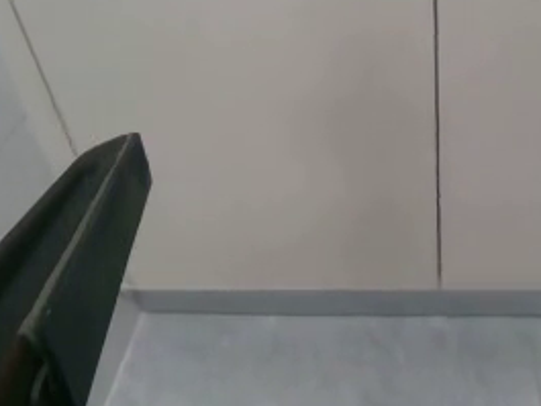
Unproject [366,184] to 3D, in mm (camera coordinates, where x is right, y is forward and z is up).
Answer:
(112, 748, 21)

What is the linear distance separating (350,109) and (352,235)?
0.604ft

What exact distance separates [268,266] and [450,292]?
241 millimetres

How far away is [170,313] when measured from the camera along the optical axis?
1.020m

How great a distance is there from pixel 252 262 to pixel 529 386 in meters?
0.394

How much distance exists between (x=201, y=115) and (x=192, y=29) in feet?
0.328

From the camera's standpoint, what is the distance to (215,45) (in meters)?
0.658

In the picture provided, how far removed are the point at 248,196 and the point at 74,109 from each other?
21.1 centimetres

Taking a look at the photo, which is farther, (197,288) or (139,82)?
(197,288)

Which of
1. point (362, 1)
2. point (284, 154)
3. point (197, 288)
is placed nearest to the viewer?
point (362, 1)

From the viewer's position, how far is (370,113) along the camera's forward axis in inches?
26.94

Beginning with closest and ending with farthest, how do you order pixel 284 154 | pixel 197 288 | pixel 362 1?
1. pixel 362 1
2. pixel 284 154
3. pixel 197 288

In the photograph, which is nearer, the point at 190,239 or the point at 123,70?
the point at 123,70

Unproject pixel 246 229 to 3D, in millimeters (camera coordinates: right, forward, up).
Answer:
(-26, 818, -31)

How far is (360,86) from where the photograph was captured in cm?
66.3

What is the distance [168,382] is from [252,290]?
0.543 ft

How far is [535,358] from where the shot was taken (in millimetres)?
859

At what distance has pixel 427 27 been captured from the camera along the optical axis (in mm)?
610

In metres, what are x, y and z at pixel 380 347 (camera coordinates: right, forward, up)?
(0.156, 0.918, -0.201)

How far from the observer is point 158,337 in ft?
3.238

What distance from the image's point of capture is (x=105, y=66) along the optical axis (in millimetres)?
692

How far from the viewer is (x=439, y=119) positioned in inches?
26.59

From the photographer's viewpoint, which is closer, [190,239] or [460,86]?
[460,86]
